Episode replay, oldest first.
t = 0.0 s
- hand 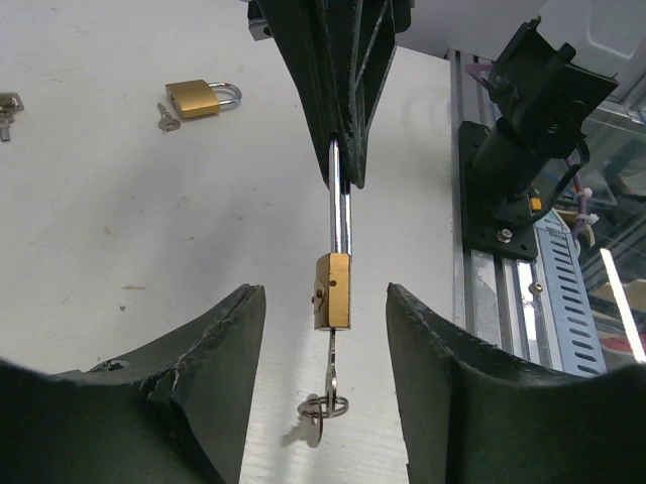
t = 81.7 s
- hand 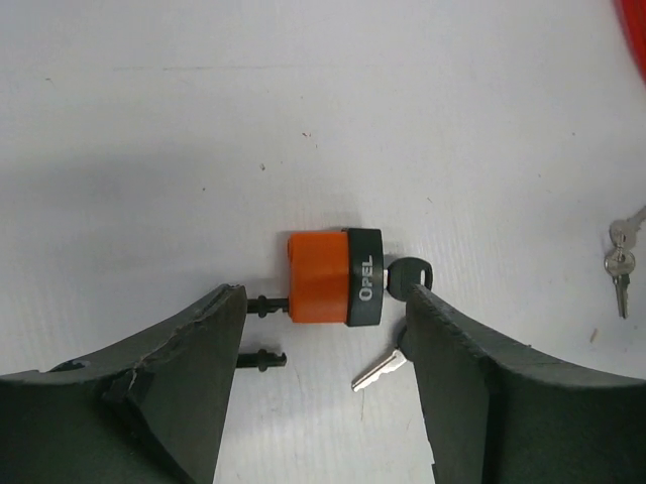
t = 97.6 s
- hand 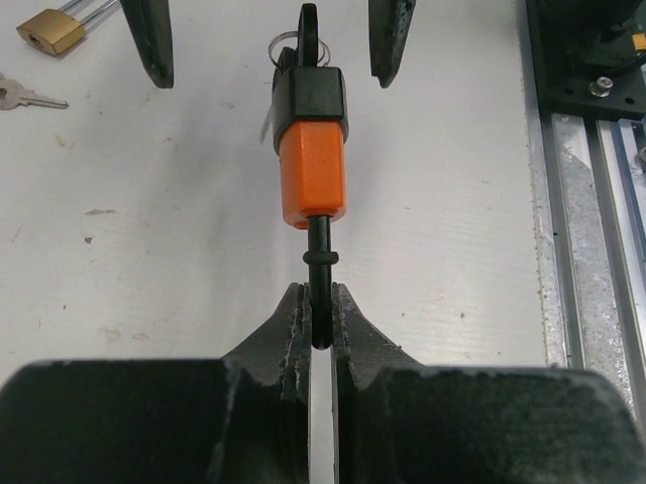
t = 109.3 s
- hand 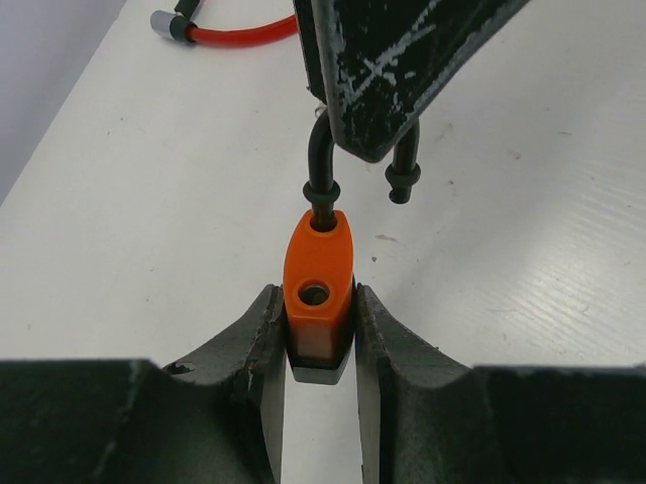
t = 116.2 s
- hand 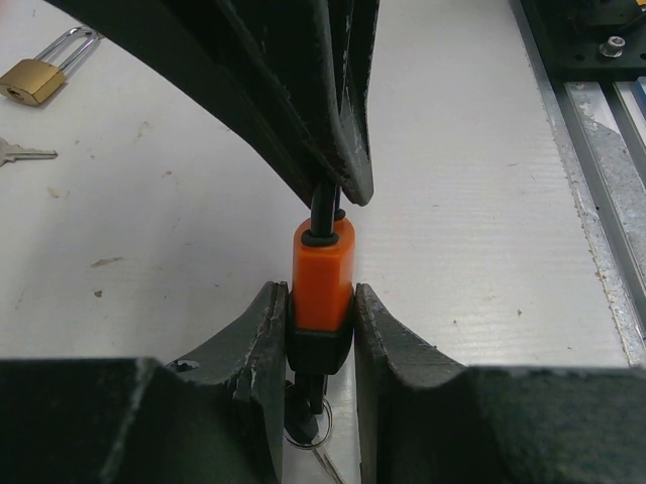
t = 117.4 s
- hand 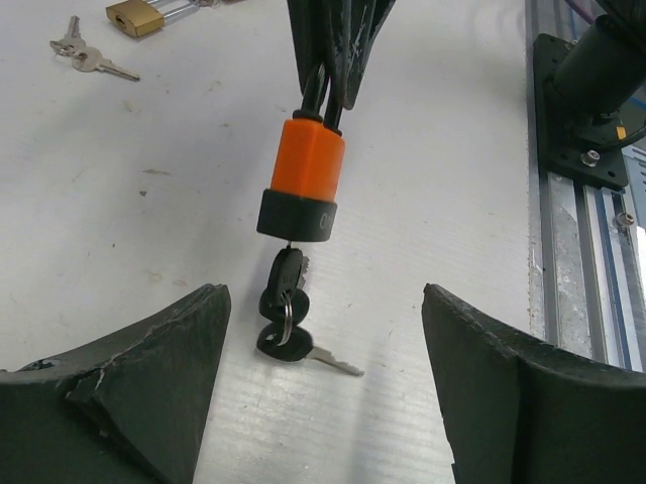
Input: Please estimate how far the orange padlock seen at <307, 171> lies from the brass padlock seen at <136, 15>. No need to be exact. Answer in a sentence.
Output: Measured point to point, the orange padlock seen at <307, 171> and the brass padlock seen at <136, 15> are 24 centimetres apart.
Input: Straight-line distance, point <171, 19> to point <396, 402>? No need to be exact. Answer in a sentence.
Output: Point <396, 402> lies at a distance from point <171, 19> of about 31 centimetres.
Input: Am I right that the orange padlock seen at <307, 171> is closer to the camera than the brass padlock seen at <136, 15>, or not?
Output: Yes
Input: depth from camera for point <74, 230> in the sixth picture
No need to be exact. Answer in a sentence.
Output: The distance between the lens and point <74, 230> in the sixth picture is 20 centimetres.
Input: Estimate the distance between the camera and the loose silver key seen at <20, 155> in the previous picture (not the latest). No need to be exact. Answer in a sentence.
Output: From the lens, the loose silver key seen at <20, 155> in the previous picture (not the latest) is about 22 centimetres away.
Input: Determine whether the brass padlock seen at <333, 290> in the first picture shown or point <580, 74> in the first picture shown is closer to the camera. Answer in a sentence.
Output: Between the brass padlock seen at <333, 290> in the first picture shown and point <580, 74> in the first picture shown, the lens is nearest to the brass padlock seen at <333, 290> in the first picture shown.
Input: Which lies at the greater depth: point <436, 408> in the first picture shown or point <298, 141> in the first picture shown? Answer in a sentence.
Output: Comparing point <436, 408> in the first picture shown with point <298, 141> in the first picture shown, the object at greater depth is point <298, 141> in the first picture shown.
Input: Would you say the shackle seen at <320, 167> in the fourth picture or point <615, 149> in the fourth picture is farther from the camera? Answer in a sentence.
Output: Of the two, the shackle seen at <320, 167> in the fourth picture and point <615, 149> in the fourth picture, the farther is point <615, 149> in the fourth picture.
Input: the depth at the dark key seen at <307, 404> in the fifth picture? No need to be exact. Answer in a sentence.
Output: The camera depth at the dark key seen at <307, 404> in the fifth picture is 14 centimetres.
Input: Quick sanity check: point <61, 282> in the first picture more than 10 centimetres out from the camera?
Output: Yes
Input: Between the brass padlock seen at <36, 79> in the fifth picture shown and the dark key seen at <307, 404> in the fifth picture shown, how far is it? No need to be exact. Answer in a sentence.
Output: The dark key seen at <307, 404> in the fifth picture shown and the brass padlock seen at <36, 79> in the fifth picture shown are 25 centimetres apart.
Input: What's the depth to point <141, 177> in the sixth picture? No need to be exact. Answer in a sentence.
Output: The distance between the lens and point <141, 177> in the sixth picture is 22 centimetres.
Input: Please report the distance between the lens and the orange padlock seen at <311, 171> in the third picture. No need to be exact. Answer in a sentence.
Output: Measured from the camera, the orange padlock seen at <311, 171> in the third picture is 11 centimetres away.
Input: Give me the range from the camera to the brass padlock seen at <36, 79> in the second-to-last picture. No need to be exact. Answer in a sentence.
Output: The brass padlock seen at <36, 79> in the second-to-last picture is at a depth of 24 centimetres.
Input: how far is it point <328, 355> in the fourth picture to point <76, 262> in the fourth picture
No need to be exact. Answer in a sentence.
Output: Between point <328, 355> in the fourth picture and point <76, 262> in the fourth picture, the distance is 39 centimetres.
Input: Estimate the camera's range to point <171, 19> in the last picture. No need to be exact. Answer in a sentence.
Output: The distance between the camera and point <171, 19> in the last picture comes out to 30 centimetres.
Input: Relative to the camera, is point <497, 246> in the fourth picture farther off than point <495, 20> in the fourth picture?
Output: Yes
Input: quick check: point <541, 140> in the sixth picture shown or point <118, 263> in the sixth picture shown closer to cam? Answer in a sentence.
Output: Of the two, point <541, 140> in the sixth picture shown and point <118, 263> in the sixth picture shown, the one nearest the camera is point <118, 263> in the sixth picture shown.
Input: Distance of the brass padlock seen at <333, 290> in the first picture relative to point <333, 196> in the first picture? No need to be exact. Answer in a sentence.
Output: The direct distance between point <333, 196> in the first picture and the brass padlock seen at <333, 290> in the first picture works out to 4 centimetres.
